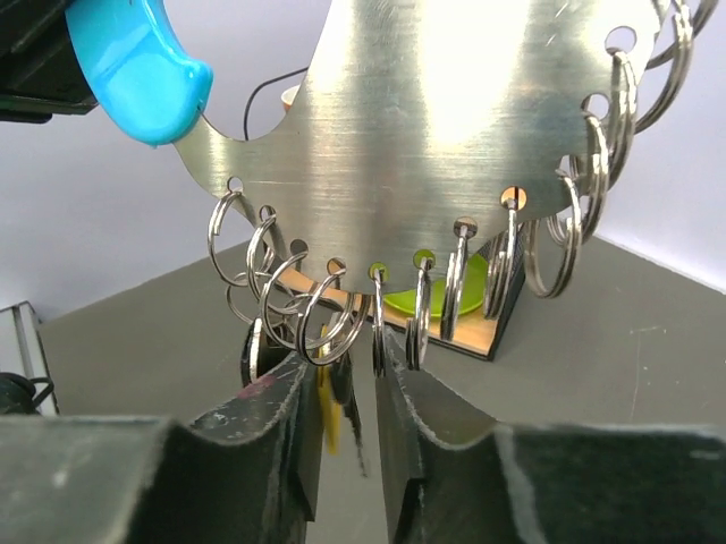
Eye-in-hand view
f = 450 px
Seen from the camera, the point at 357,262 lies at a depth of 3 in.
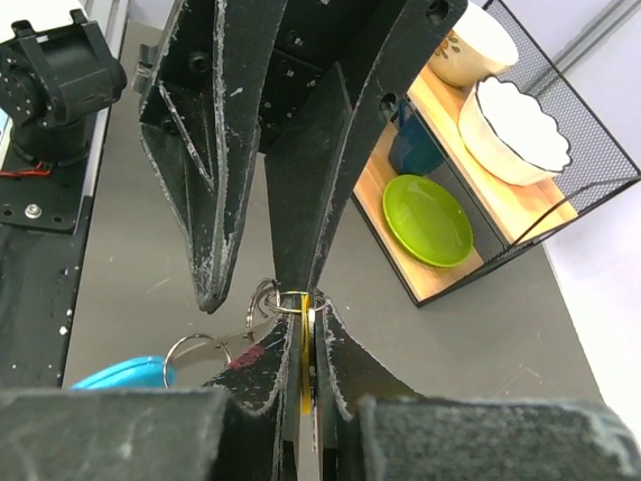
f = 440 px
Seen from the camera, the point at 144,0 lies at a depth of 25 in.
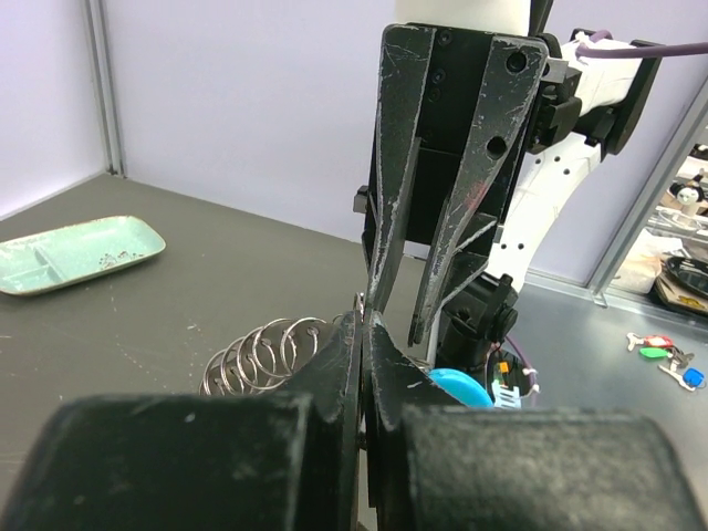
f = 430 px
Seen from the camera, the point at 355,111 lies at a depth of 30 in.
